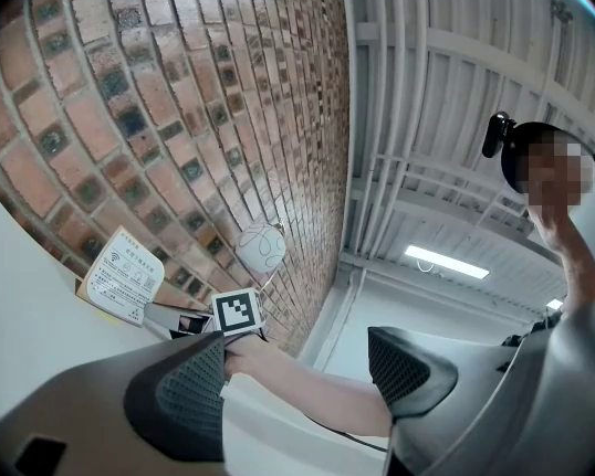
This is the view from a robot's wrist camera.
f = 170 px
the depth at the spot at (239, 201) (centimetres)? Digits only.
46.9
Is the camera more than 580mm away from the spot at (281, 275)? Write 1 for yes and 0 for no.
1
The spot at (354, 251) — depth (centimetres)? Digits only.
276.2
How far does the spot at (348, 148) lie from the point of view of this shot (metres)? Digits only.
1.376
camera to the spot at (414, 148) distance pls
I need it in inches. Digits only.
60.1
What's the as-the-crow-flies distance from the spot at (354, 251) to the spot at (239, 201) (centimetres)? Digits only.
258.4
